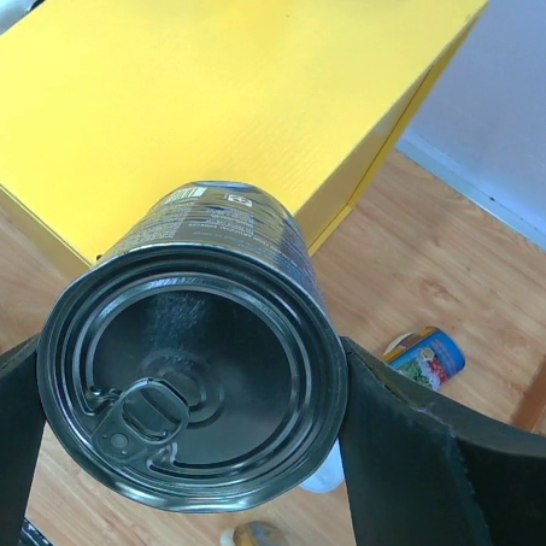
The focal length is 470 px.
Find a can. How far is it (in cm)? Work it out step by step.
Location: (194, 379)
Edge pixels: (44, 408), (323, 308)
Span in pixels = √((323 − 44)² + (408 − 308)²) = 296 px
Actual span ≈ 7.7 cm
Depth = focal length × actual span / span in pixels = 470 × 7.7 / 296 = 12.2 cm
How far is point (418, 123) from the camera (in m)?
0.694
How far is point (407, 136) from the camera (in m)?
0.717
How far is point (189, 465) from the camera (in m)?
0.126
